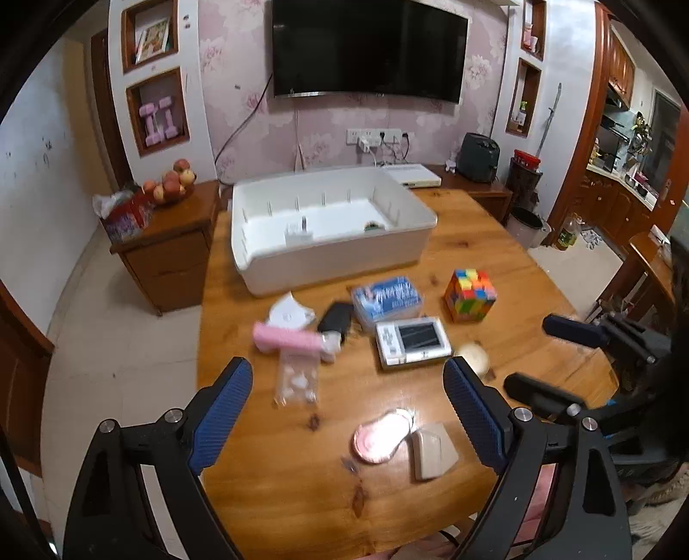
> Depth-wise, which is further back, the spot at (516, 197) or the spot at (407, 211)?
the spot at (516, 197)
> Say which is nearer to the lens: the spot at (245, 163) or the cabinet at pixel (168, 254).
the cabinet at pixel (168, 254)
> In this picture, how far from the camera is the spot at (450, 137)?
139.1 centimetres
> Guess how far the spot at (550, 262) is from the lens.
146.8 centimetres
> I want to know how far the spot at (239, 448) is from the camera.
22.7 centimetres
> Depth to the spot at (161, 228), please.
79.8 centimetres
